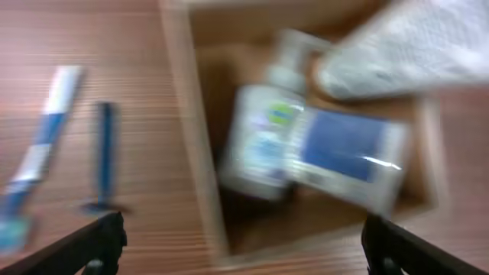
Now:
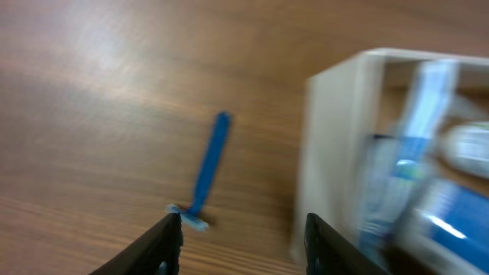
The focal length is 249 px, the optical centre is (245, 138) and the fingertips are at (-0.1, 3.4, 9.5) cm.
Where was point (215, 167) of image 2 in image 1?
[110, 156]
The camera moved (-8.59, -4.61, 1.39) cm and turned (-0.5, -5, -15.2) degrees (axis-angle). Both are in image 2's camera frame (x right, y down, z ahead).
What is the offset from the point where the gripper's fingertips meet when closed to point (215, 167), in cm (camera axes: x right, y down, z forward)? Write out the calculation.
Same point in image 1: (110, 156)
Lens distortion: small
Without the rotation = (110, 156) rotated by (0.5, 5, 15.2) degrees = (137, 121)
Parallax in x = 137 - 215 = -78 px
Pixels from centre = 137 - 245 = -108 px
Depth = (focal length * move right - pixels from centre * move ahead) / parallax = (249 * (-8.59) - (-108) * 1.39) / (-78) = (-2138.91 - (-150.12)) / (-78) = -1988.79 / (-78) = 25.5 cm
Right of the camera = (x - centre x) * depth / focal length = (215 - 245) * 25.5 / 249 = -3.1 cm
Down from the camera = (y - centre y) * depth / focal length = (167 - 138) * 25.5 / 249 = 3.0 cm
Offset = (right, down, depth) - fingertips = (-3.1, 3.0, 25.5) - (-0.1, 3.4, 9.5) = (-3.0, -0.4, 16.0) cm
Between the fingers? no
